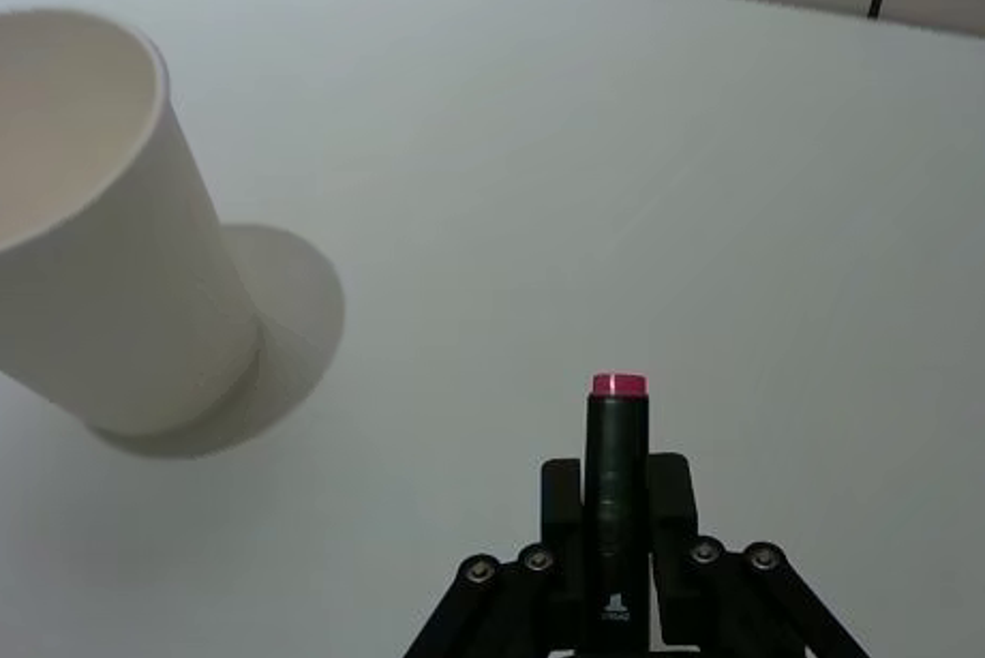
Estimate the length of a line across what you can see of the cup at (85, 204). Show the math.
Real size ≈ 11.7 cm
Edges: (85, 13), (85, 421)
Size in pixels = 421 - 13 = 408 px
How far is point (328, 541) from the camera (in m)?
0.254
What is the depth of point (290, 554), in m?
0.252
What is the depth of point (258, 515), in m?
0.259
